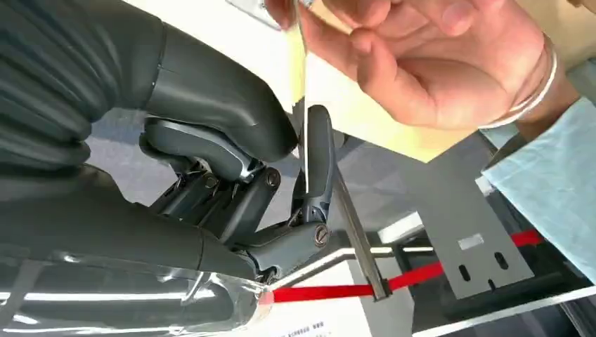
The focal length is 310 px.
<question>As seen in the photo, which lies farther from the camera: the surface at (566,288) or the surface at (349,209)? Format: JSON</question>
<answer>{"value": "surface at (349,209)"}</answer>
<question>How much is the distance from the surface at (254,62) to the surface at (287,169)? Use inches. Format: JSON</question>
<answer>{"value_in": 62.7}</answer>
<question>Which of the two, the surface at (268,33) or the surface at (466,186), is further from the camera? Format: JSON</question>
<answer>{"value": "surface at (466,186)"}</answer>
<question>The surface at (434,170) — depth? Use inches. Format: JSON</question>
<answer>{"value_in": 40.5}</answer>
